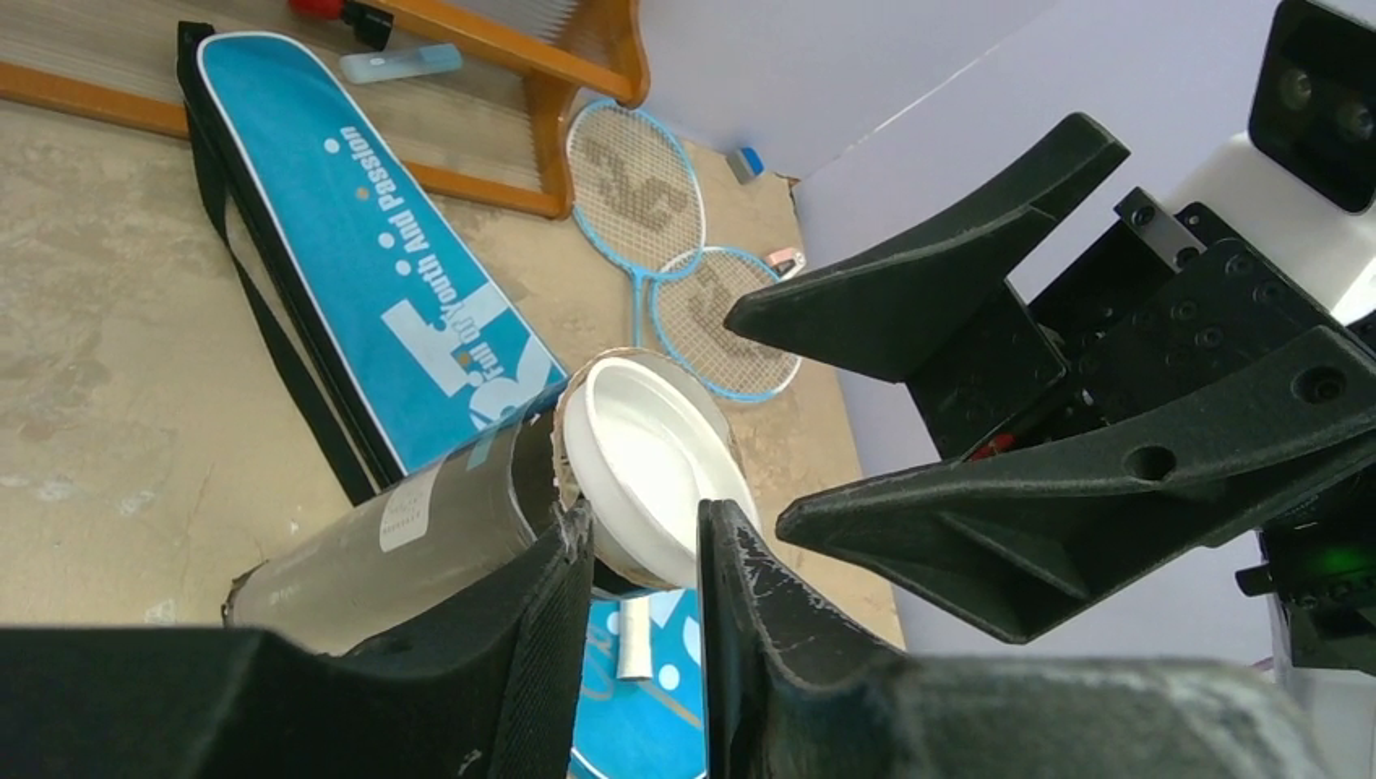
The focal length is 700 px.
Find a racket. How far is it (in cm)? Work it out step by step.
Position in the image: (742, 369)
Endpoints: (703, 250), (742, 401)
Size in the image = √((742 - 703)² + (401 - 250)²) = 156 px
Real size ≈ 19.5 cm
Distance from the camera = focal length × real size / size in the image = 700 × 19.5 / 156 = 87.5 cm
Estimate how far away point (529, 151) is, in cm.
72.3
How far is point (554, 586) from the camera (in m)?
0.10
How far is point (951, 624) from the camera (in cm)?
89.1
